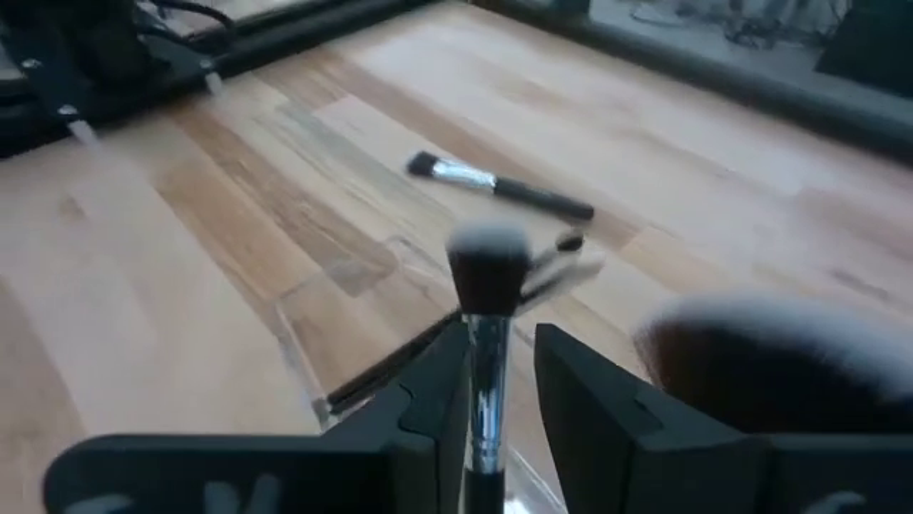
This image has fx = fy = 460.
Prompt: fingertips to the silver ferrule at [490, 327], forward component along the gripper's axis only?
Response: For the fingertips to be even with the silver ferrule at [490, 327], the arm must advance 13 mm.

